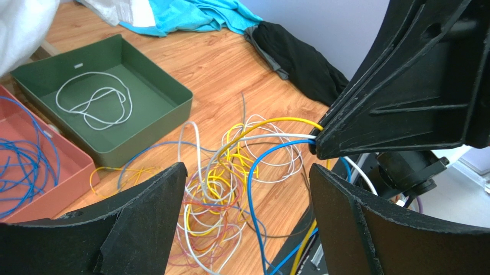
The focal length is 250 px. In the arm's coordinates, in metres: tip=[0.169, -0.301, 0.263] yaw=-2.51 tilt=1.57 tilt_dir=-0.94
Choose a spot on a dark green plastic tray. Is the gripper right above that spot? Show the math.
Dark green plastic tray: pixel (160, 96)
Going straight down, the gripper lands at: (199, 266)
Gap right in the picture ≈ -0.119 m
Gap up in the picture ≈ 0.295 m
Picture right, in the arm's axes = (cos(yaw), sin(yaw)) = (cos(-2.51), sin(-2.51)) = (-0.807, -0.590)
Picture up, in the arm's axes = (-sin(yaw), cos(yaw)) = (0.590, -0.807)
Move = gap right · picture right + gap up · picture up = -0.119 · (-0.807, -0.590) + 0.295 · (0.590, -0.807) = (0.270, -0.168) m
Target = tip + move = (0.169, -0.301) + (0.270, -0.168) = (0.439, -0.469) m
Length of the move = √(0.270² + (-0.168)²) = 0.318 m
Lined up (within 0.02 m)? 0.318 ≥ 0.02, so no
